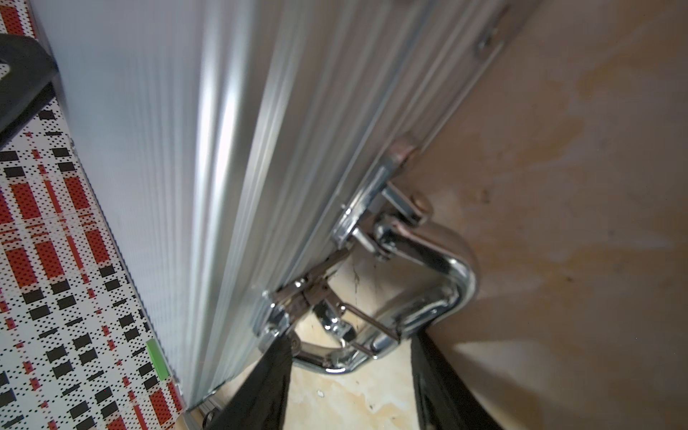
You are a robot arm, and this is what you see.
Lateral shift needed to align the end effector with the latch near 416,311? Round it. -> 1 in to the right, more or less.
